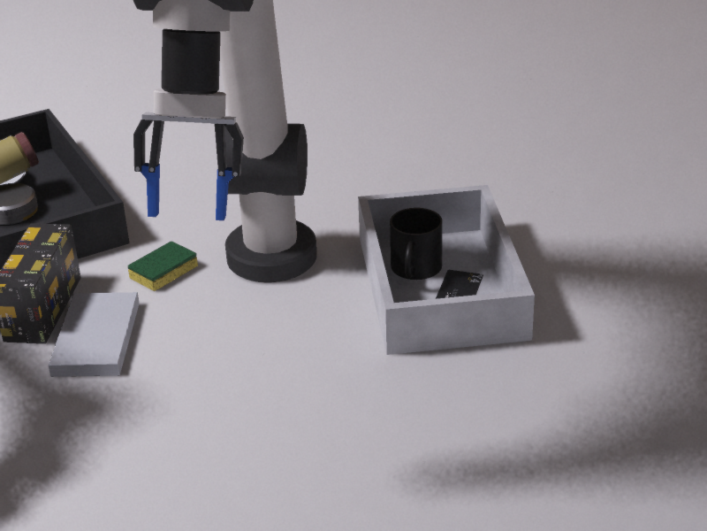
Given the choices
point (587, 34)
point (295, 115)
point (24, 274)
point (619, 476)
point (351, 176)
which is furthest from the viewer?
point (587, 34)

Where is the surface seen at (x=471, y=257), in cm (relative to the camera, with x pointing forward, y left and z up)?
(187.1, -17.7, 1.1)

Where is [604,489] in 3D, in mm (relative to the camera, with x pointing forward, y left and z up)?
(1454, -293, -261)

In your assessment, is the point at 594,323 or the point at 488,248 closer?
the point at 594,323

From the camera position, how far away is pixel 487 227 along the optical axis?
6.150 feet

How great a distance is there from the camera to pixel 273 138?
1.730 meters

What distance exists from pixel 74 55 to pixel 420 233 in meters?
1.040

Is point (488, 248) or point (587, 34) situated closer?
point (488, 248)

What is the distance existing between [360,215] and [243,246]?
18.2 cm

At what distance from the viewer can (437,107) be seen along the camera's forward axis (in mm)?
2305

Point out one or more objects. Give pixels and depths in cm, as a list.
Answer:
- box (37, 283): 169.1 cm
- sponge (163, 265): 184.3 cm

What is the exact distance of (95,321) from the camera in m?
1.736

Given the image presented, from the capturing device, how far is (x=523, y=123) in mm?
2239

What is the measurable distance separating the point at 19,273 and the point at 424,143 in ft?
2.574

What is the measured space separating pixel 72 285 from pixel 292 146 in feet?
1.281

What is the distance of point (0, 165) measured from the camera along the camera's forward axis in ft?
6.560

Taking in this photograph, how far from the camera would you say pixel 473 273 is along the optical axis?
6.022 ft

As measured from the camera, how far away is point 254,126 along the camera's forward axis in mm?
1707
